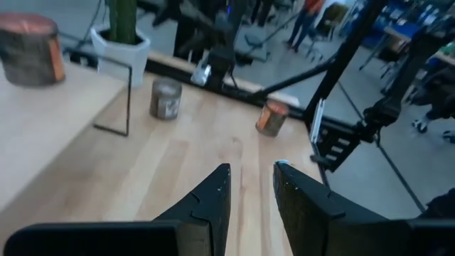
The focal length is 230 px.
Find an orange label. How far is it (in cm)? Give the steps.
Position in the image: (54, 45)
Edges: (52, 38), (60, 79)
Span in the image = √((60 - 52)² + (79 - 38)²) = 42 px
Physical span ≈ 6.7 cm
Depth = focal length · physical span / span in the image = 230 · 6.7 / 42 = 36.7 cm
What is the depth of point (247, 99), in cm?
82.2
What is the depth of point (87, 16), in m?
2.82
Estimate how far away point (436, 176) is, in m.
2.60
